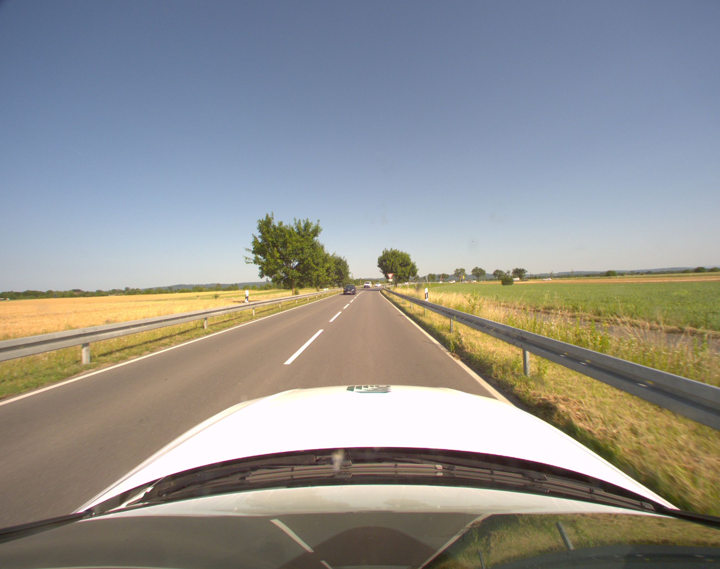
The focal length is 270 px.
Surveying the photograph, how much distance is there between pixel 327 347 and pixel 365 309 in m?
9.74

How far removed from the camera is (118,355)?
583 centimetres

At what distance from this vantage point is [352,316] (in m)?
12.4

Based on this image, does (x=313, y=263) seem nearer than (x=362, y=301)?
No

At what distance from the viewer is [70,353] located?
7.49 m

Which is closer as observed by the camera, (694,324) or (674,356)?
(674,356)

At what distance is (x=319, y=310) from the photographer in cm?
1575

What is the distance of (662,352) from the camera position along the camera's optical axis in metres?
4.43

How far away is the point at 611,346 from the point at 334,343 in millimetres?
5795

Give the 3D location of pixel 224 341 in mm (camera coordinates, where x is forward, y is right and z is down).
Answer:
(7289, -3790, 1573)

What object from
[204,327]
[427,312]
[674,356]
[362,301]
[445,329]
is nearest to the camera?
[674,356]

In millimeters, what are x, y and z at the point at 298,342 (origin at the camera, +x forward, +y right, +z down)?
(7179, -1766, 1566)

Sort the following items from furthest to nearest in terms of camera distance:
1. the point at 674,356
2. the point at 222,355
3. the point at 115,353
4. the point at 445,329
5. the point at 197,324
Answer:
the point at 197,324, the point at 445,329, the point at 115,353, the point at 222,355, the point at 674,356

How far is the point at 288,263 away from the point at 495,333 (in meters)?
28.2

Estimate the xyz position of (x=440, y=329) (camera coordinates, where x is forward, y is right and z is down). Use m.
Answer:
(8.72, 2.44, 1.49)

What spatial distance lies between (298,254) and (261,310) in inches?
618

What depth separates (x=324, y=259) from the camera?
3361 centimetres

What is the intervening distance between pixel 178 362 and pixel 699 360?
8.98 meters

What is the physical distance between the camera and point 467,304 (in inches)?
444

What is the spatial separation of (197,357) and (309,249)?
1020 inches

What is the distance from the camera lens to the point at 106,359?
5.66 m

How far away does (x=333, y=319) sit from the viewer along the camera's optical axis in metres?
11.6

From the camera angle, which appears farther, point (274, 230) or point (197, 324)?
point (274, 230)
